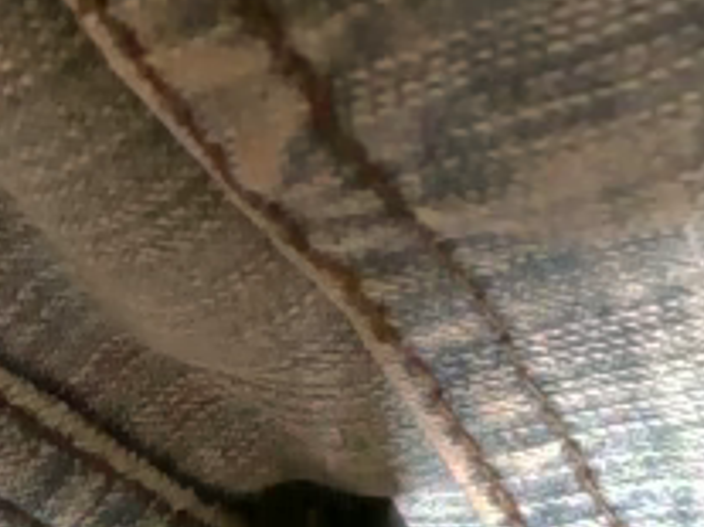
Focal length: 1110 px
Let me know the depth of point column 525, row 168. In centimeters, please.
about 6.3 centimeters

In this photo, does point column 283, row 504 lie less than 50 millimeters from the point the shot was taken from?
no

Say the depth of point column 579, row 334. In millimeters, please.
about 73 millimeters

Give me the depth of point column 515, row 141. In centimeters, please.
about 6.1 centimeters

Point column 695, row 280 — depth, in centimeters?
about 6.9 centimeters

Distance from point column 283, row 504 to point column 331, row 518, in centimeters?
about 0.4 centimeters

